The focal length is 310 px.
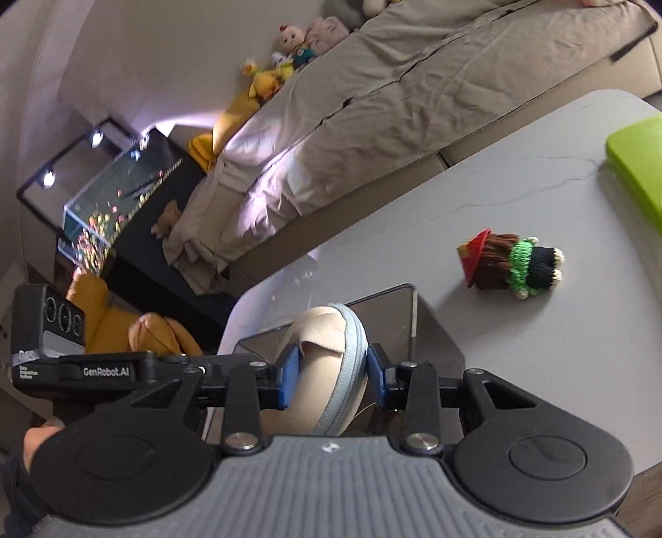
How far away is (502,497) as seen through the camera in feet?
0.125

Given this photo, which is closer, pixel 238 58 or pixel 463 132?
pixel 463 132

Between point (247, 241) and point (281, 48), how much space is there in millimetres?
1127

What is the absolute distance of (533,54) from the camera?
0.595 meters

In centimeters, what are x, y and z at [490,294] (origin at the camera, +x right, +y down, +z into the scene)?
(20.7, 1.6, 36.8)

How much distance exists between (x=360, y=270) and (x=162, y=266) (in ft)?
4.226

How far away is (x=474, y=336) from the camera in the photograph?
352 millimetres

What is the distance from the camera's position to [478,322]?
0.360 metres

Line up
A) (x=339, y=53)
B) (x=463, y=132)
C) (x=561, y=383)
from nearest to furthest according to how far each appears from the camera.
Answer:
(x=561, y=383) < (x=463, y=132) < (x=339, y=53)

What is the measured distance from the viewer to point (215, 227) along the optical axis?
1.505 meters

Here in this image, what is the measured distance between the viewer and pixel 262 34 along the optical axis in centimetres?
130.7

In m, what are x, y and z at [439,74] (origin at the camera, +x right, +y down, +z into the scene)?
(0.361, -0.702, 0.825)

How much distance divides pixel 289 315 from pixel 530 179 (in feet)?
1.837

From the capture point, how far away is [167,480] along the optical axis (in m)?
0.041

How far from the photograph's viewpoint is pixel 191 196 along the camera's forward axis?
175.6 centimetres

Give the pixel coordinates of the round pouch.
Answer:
(327, 373)

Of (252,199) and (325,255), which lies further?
(252,199)

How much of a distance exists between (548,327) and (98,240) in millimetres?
1877

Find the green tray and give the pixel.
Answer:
(639, 166)
